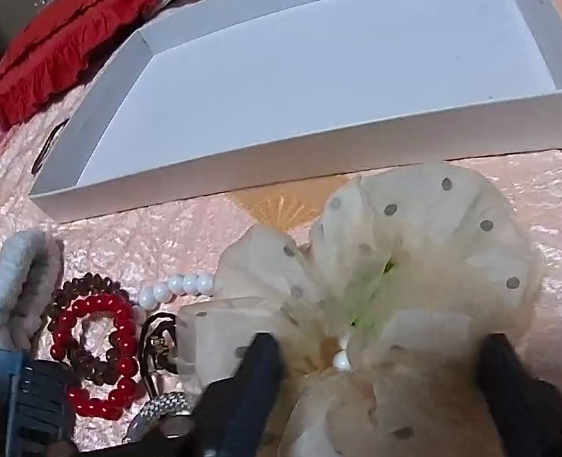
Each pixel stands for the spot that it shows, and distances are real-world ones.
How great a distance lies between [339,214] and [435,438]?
74mm

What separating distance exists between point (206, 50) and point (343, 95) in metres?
0.17

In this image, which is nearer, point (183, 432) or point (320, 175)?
point (183, 432)

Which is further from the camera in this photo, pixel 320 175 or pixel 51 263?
pixel 51 263

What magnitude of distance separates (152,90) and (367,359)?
1.003ft

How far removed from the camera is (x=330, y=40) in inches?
10.50

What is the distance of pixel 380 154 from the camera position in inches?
6.94

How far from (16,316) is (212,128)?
0.557ft

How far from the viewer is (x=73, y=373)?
0.610 ft

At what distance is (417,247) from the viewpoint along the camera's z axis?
121 millimetres

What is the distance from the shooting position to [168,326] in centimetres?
16.9

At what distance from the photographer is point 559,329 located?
11.5cm

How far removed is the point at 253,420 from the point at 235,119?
199mm

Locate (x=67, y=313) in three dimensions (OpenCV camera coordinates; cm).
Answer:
(-11.8, 4.4, 20.6)

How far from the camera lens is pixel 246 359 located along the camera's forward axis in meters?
0.10

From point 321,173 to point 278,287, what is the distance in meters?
0.08

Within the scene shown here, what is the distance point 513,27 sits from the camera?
0.684 feet

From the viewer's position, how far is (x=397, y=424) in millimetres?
90

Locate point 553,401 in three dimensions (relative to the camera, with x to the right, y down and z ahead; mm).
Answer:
(55, 37, 69)

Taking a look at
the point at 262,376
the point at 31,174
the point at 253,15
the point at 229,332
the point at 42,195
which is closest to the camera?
the point at 262,376

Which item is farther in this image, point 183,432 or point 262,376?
point 262,376

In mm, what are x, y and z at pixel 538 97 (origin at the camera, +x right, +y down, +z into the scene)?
(94, -51, 132)

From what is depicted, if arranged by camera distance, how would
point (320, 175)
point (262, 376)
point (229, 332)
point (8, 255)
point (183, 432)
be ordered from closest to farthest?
point (183, 432) → point (262, 376) → point (229, 332) → point (320, 175) → point (8, 255)
